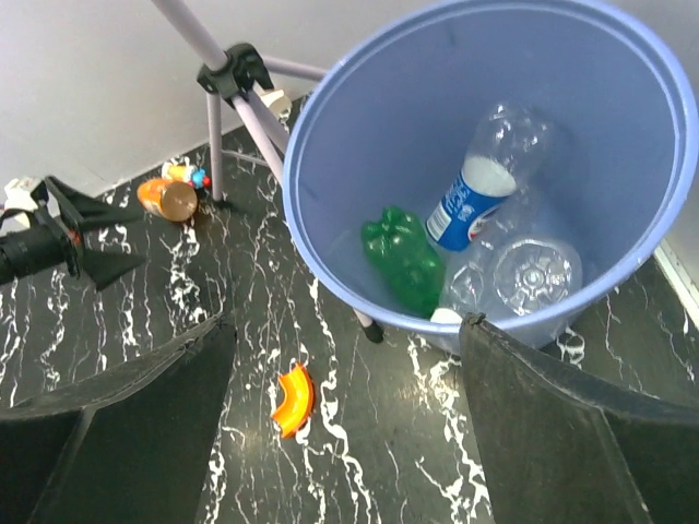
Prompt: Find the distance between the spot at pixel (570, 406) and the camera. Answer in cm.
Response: Somewhere near 7.3 cm.

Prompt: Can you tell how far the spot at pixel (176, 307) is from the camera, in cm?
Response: I'd say 65.4 cm.

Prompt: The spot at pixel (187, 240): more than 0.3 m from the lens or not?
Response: yes

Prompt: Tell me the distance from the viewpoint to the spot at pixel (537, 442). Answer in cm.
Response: Around 8.6 cm.

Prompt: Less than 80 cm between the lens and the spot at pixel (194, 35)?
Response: yes

